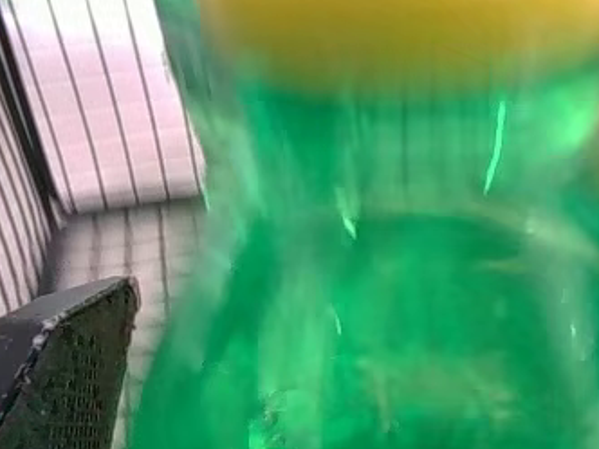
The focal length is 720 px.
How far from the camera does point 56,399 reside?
75mm

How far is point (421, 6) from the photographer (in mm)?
66

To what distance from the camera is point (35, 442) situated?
0.070 metres

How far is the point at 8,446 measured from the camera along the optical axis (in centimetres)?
6.5

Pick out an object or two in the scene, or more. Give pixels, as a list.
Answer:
- bottle (442, 424)

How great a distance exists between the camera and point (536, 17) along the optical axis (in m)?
0.063

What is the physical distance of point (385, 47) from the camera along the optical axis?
6.8cm

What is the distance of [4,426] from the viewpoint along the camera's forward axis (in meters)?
0.066
